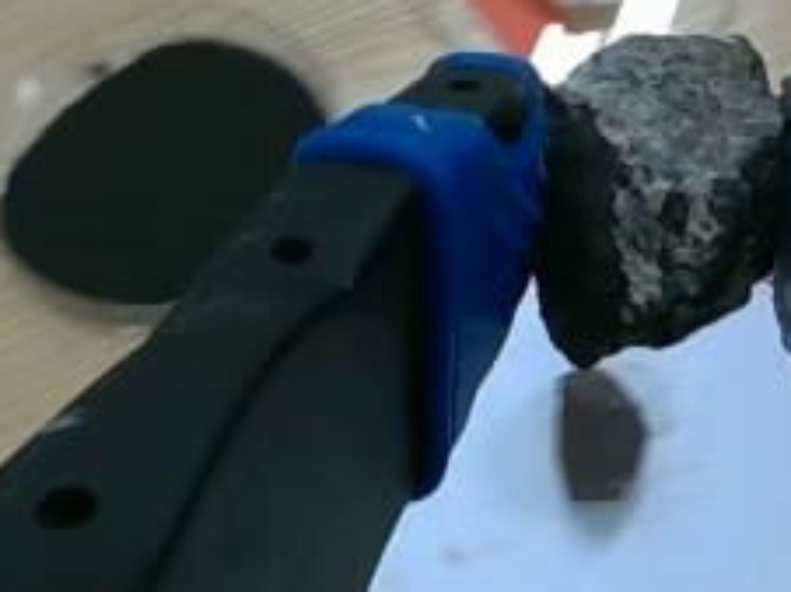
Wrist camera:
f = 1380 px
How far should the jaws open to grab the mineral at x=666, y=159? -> About 0.9 in
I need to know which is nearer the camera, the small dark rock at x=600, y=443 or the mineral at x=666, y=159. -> The mineral
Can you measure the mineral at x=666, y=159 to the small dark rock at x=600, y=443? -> About 6.2 in
